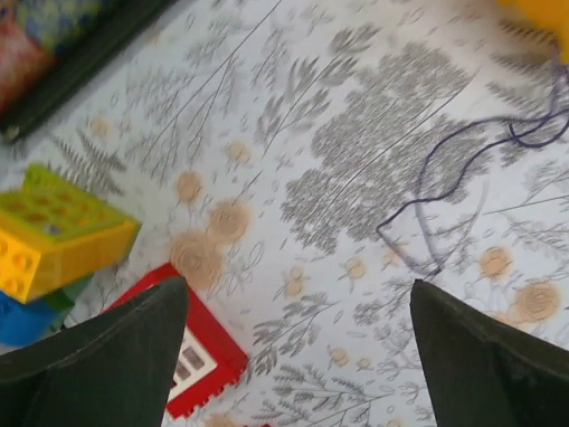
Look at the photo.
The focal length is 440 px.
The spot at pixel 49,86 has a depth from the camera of 31 cm.
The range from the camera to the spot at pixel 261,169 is 31 cm.
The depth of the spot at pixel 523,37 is 27 cm.
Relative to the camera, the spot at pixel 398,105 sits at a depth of 29 cm.
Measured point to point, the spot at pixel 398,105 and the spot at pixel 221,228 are 15 cm apart.
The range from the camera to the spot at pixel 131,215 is 34 cm.
